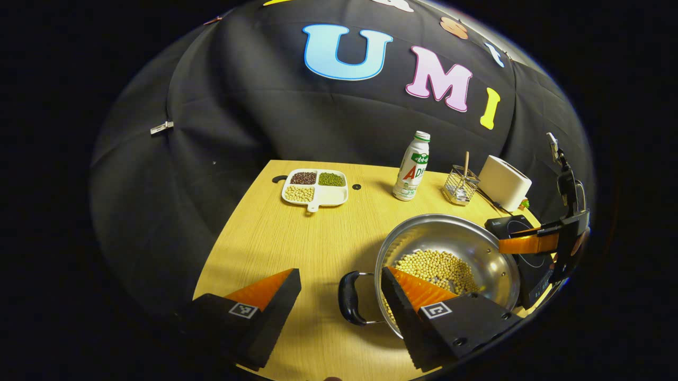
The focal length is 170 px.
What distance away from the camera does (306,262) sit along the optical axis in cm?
25.0

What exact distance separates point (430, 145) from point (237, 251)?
81.3 centimetres

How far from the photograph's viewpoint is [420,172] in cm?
38.7

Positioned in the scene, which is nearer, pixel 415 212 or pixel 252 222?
pixel 252 222

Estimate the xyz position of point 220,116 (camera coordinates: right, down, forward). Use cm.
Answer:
(-41.0, -30.0, 41.9)

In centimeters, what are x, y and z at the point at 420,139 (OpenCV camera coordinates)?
(19.4, -14.5, 35.0)

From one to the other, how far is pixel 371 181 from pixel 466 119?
0.659 metres

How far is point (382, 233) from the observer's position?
328 millimetres

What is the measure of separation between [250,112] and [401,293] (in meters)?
0.628

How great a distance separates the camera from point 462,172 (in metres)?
0.458

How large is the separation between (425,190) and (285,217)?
43.7 cm

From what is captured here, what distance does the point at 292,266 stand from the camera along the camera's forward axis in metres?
0.239

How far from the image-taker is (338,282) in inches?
8.87

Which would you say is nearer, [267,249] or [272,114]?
[267,249]

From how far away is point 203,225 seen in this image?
0.499m

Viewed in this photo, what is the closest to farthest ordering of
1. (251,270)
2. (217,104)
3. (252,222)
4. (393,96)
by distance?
(251,270), (252,222), (217,104), (393,96)

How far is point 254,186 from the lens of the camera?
0.414m

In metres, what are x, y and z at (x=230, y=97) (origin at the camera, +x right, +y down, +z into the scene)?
(-0.366, -0.365, 0.392)

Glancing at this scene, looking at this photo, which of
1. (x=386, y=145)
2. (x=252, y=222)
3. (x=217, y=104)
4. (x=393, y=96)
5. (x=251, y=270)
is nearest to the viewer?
(x=251, y=270)

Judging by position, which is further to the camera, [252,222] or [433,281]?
[252,222]

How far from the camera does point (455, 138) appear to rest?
0.650 metres

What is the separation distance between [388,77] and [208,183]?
825mm

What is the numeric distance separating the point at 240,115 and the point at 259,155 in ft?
0.633
